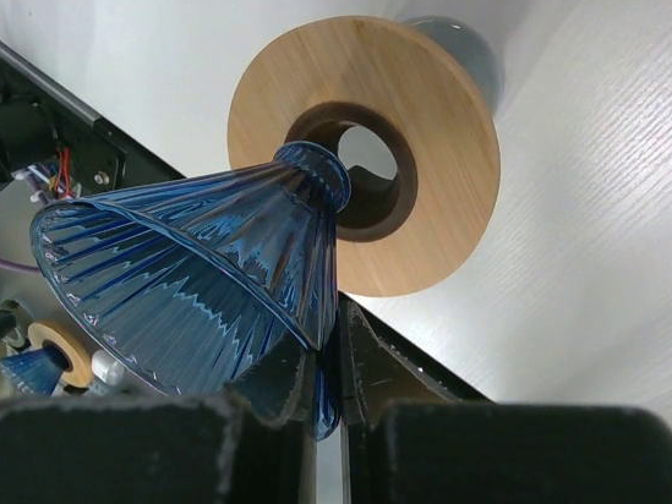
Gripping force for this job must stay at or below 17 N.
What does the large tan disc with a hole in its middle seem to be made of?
Light-coloured wood

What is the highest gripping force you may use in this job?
The highest gripping force I may use is 17 N.

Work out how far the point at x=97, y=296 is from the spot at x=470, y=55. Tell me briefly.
Approximately 0.244 metres.

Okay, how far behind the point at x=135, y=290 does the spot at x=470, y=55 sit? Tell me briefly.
0.124 metres.

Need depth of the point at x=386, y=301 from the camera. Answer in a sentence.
The point at x=386, y=301 sits about 0.416 metres away.

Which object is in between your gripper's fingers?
The blue, see-through ribbed piece is between your gripper's fingers.

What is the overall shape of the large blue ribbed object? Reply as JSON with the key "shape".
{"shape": "cone"}

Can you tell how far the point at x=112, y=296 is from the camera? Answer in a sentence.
That's 0.157 metres.

